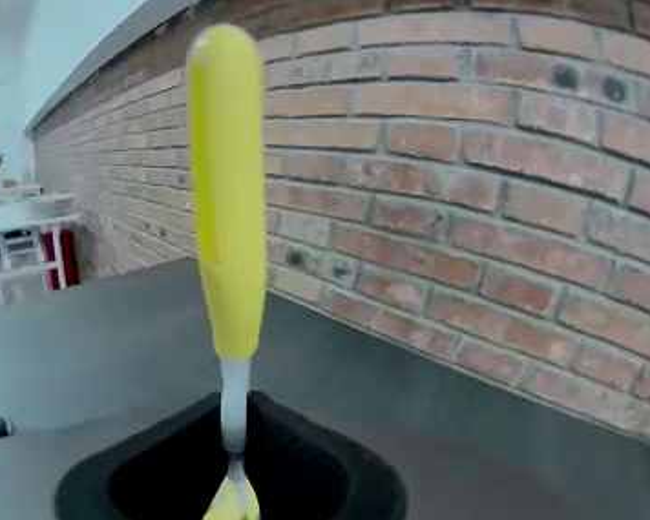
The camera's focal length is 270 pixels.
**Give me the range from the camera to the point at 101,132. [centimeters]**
86.6 centimeters.

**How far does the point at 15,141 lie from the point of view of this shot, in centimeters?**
171.2 centimeters.

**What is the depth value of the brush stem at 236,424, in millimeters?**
90 millimeters.

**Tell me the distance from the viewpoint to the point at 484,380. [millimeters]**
415 millimeters.

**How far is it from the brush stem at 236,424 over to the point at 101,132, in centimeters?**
134.9 centimeters.

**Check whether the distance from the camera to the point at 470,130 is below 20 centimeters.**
No.

